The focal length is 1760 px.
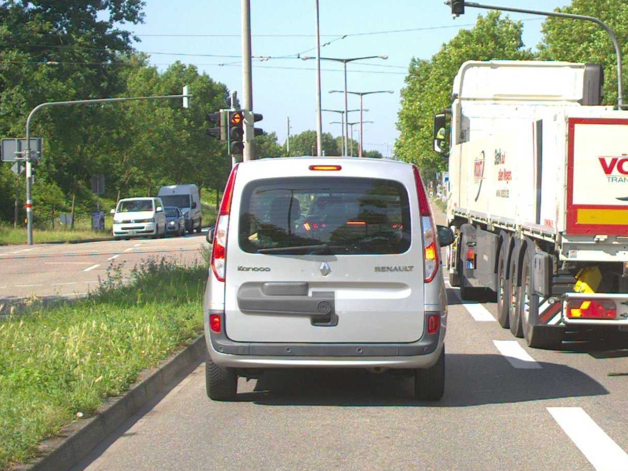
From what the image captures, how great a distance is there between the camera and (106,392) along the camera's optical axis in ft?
37.4

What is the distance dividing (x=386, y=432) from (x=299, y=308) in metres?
1.40

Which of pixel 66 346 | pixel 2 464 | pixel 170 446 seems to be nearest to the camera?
pixel 2 464

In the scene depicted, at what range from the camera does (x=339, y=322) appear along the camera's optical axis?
12260mm

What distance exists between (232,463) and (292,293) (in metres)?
2.49

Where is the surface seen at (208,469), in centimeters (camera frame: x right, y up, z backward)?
(-58, -129, -979)

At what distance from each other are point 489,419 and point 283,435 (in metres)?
1.60

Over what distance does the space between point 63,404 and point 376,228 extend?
2.66 m

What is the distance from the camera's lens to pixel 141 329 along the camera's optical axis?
49.8 feet

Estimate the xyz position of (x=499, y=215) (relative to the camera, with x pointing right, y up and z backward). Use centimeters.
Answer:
(231, 25, -2188)

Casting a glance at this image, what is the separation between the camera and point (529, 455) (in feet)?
33.5

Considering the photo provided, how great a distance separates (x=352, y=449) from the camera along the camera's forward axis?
10466mm

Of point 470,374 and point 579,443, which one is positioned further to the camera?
point 470,374

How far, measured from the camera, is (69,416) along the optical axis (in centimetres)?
1018

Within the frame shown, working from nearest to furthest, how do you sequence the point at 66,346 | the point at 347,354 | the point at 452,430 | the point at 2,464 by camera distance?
1. the point at 2,464
2. the point at 452,430
3. the point at 347,354
4. the point at 66,346

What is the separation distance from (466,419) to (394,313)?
3.01ft

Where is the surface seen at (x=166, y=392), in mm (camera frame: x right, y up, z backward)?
(-1088, -1153, -13087)

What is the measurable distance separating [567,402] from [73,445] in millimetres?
4476

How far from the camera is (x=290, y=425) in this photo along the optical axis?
11.5 metres

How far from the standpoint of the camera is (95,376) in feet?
39.0

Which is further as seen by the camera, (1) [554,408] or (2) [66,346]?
(2) [66,346]

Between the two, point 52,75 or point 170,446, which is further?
point 52,75

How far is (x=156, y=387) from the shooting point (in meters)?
12.7
